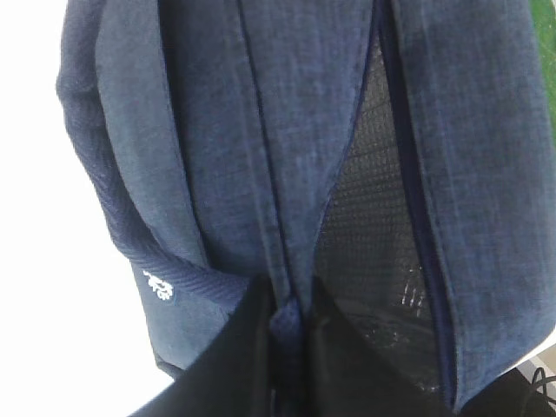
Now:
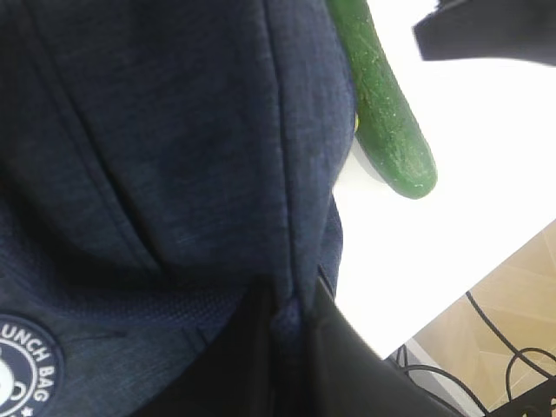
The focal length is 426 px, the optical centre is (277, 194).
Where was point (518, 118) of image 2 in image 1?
out of view
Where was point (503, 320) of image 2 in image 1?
out of view
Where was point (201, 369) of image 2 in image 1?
on the gripper
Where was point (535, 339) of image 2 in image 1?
out of view
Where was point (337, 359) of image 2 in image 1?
on the gripper
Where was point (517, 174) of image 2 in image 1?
out of view
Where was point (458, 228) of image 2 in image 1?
out of view
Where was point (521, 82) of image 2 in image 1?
out of view
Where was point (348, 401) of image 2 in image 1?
on the gripper
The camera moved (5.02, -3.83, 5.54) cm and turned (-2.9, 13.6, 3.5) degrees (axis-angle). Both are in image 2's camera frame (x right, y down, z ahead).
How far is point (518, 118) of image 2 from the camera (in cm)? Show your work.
Same point in image 1: out of view, so can't triangulate
Depth ≈ 38.1 cm
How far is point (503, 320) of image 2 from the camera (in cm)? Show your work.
Same point in image 1: out of view, so can't triangulate
Depth ≈ 136.6 cm
